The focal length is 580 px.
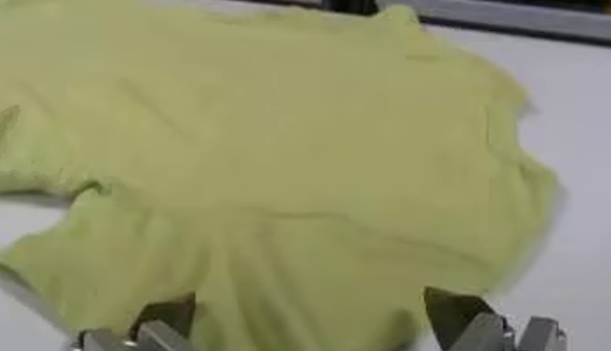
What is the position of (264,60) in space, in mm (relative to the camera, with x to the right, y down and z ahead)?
(-36, -100, 504)

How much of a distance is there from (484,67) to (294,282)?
34.8 centimetres

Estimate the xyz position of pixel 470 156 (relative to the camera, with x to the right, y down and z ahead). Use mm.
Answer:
(108, -12, 379)

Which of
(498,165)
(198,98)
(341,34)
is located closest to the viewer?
(498,165)

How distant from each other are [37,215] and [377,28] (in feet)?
1.383

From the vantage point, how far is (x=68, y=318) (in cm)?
22.8

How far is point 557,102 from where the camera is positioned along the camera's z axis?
1.584 feet

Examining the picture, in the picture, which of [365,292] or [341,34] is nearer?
[365,292]

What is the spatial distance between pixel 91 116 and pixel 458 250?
251 mm

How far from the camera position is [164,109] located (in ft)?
1.317

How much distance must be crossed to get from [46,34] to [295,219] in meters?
0.358

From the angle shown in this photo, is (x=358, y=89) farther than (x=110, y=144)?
Yes

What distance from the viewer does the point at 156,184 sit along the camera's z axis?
318 millimetres

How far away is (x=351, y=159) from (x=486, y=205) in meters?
0.085

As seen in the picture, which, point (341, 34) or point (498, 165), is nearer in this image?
point (498, 165)

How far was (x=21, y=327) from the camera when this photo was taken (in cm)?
22.4

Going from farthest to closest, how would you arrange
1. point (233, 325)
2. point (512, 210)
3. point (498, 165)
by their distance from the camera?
point (498, 165) → point (512, 210) → point (233, 325)

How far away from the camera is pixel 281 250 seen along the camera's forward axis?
10.53 inches

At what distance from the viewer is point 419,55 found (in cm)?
54.1

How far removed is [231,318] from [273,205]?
86mm

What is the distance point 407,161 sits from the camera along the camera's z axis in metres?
0.367

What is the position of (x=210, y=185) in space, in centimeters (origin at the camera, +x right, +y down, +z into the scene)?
(-5.3, 0.6, 32.2)

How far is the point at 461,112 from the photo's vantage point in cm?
43.9
